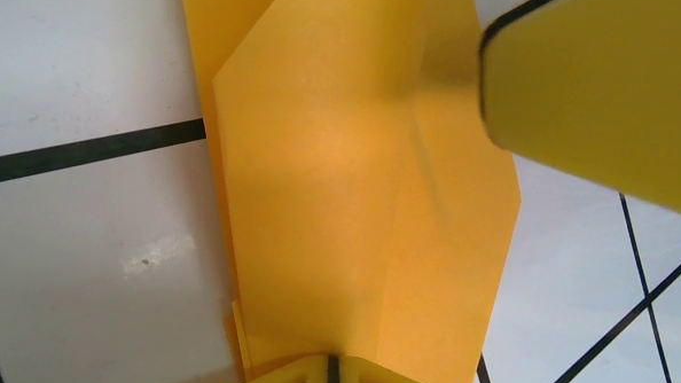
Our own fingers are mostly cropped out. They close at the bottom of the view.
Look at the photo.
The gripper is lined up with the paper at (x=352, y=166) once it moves 0 cm to the right and 4 cm up.
